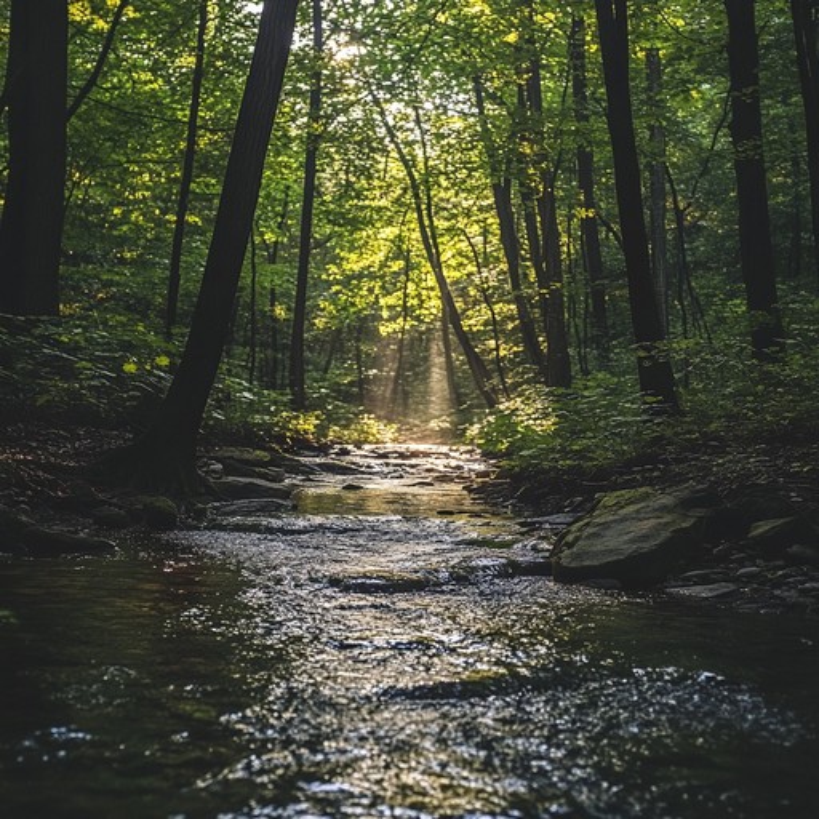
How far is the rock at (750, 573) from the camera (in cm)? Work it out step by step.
Edge pixels: (735, 575), (762, 570)
Real span: about 17.1 cm
Span in pixels = sqrt((762 - 735)^2 + (575 - 570)^2) = 27 px
Focal length: about 790 px
Distance = focal length * real span / span in pixels = 790 * 17.1 / 27 = 500.3 cm
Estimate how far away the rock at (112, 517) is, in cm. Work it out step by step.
Edge pixels: (90, 517), (129, 517)
Real span: about 33.2 cm
Span in pixels = 129 - 90 = 39 px
Distance = focal length * real span / span in pixels = 790 * 33.2 / 39 = 672.5 cm
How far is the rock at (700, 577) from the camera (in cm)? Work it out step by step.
Edge pixels: (678, 578), (728, 574)
Real span: about 32.5 cm
Span in pixels = sqrt((728 - 678)^2 + (578 - 574)^2) = 50 px
Distance = focal length * real span / span in pixels = 790 * 32.5 / 50 = 513.5 cm
